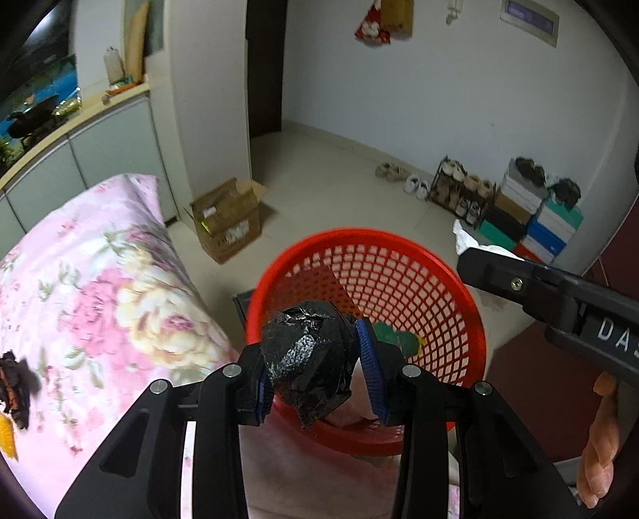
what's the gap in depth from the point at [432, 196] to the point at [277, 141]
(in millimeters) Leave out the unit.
432
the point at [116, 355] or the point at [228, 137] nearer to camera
point at [116, 355]
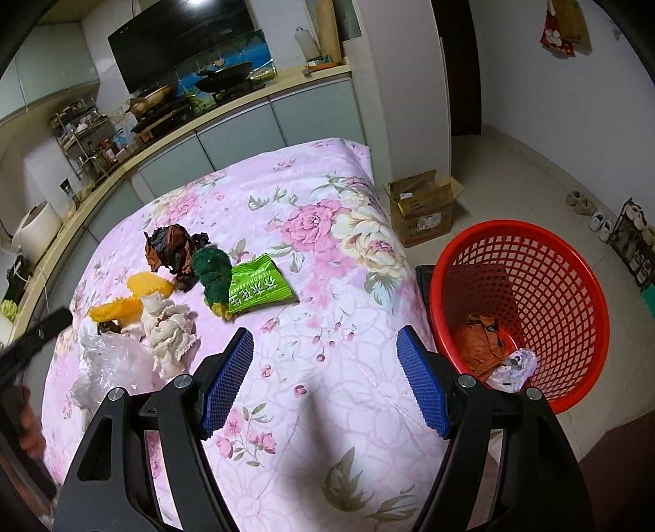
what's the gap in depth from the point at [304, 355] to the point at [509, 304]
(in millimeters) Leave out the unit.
108
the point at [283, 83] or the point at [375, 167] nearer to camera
point at [283, 83]
